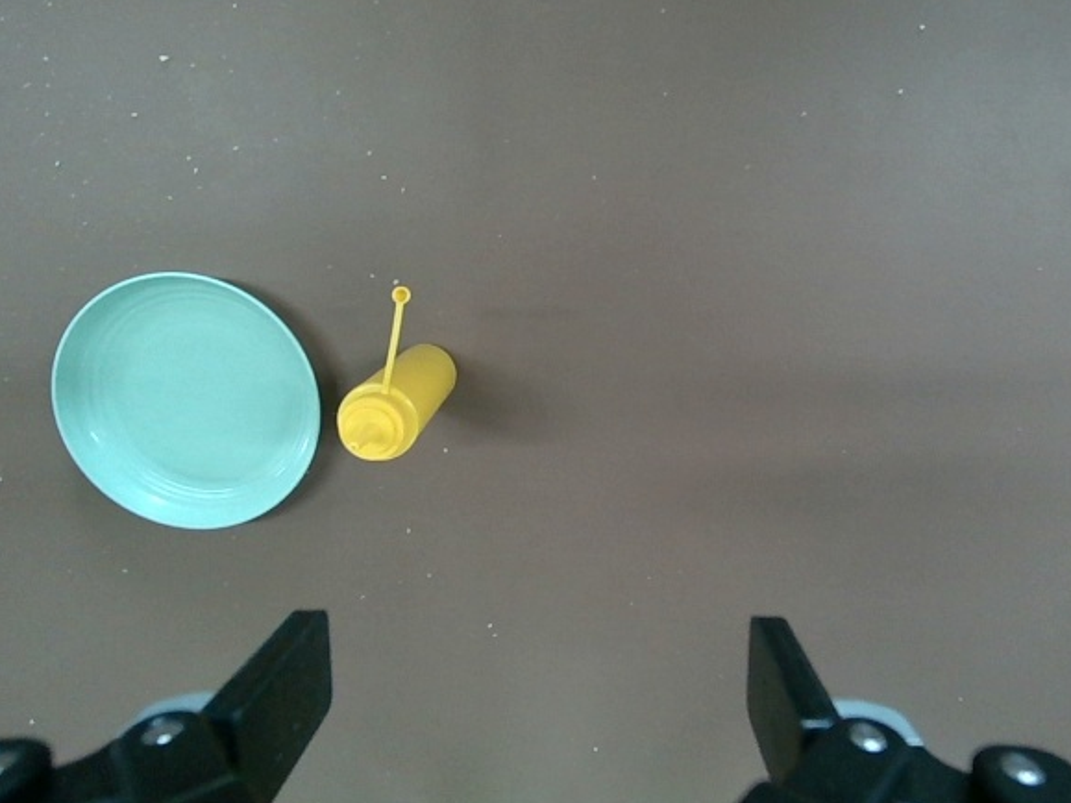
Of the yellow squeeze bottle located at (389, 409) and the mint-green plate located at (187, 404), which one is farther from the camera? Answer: The mint-green plate
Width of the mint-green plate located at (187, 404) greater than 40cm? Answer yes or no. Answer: No
